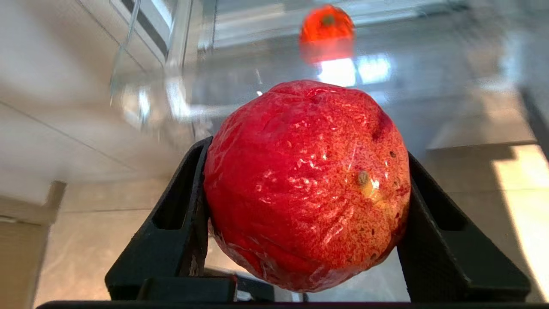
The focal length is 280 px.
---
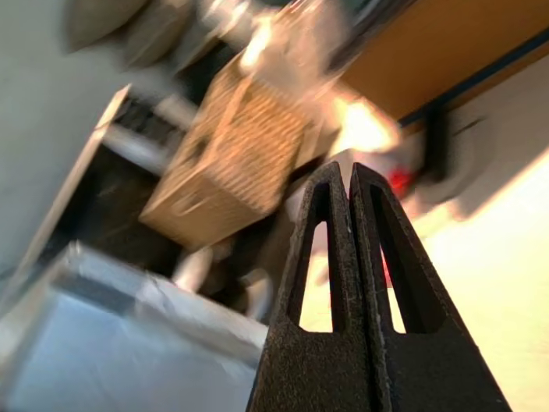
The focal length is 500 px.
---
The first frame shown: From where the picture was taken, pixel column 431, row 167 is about 113 cm away.
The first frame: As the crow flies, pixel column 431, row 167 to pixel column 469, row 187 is 15 cm.
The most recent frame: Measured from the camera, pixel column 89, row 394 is 20 cm away.
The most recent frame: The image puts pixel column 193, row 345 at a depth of 23 cm.
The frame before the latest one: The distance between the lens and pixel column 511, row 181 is 106 cm.
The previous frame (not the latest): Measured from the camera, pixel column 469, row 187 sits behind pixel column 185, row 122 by 69 cm.
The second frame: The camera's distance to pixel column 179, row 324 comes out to 23 cm.
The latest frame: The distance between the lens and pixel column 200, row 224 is 89 cm.
